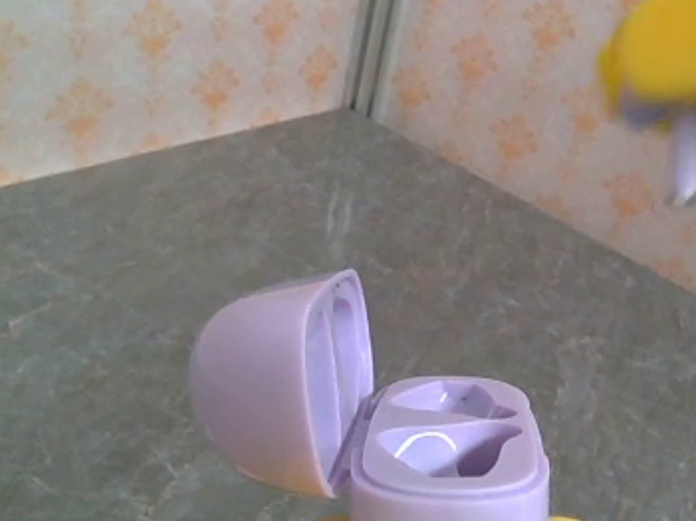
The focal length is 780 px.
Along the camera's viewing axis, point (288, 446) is 7.2 cm out.
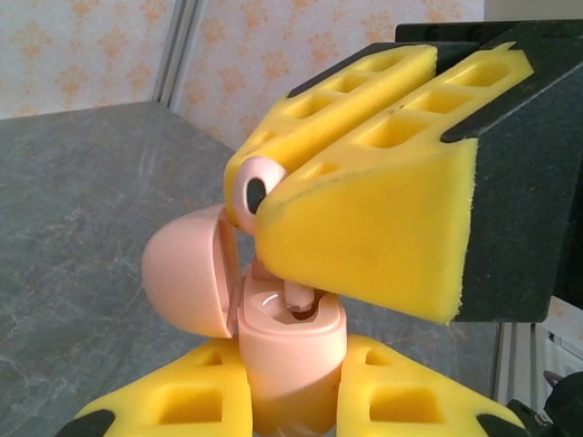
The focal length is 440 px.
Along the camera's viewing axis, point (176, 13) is 77.6 cm out.
